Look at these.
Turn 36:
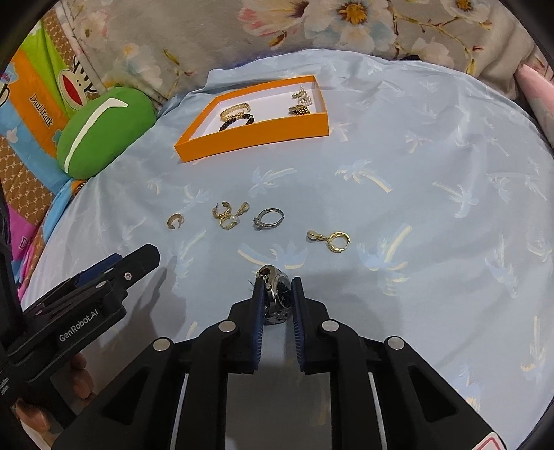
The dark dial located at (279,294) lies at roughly 121 millimetres from the camera.
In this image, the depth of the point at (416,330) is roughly 97 millimetres.
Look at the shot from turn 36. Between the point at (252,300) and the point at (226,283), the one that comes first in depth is the point at (252,300).
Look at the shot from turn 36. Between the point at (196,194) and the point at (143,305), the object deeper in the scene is the point at (196,194).
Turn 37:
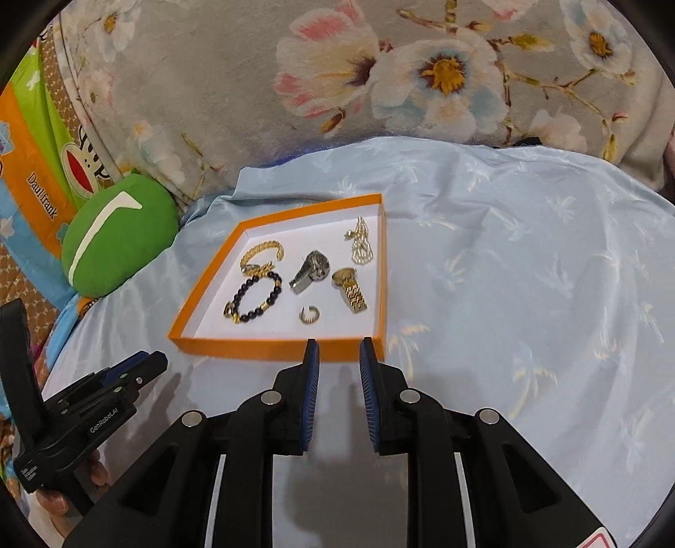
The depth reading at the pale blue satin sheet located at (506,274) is 196 millimetres.
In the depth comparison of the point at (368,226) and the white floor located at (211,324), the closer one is the white floor located at (211,324).
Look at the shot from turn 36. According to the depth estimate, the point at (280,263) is 147 millimetres from the camera.
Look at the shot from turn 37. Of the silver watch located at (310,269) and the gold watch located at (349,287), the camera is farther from the silver watch.
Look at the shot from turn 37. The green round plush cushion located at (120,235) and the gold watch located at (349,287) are 539 millimetres apart.
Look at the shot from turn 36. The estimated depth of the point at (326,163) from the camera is 203 millimetres.
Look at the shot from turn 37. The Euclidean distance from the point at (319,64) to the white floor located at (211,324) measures 386 millimetres.
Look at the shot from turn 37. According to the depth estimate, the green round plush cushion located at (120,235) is 419 millimetres from the camera.
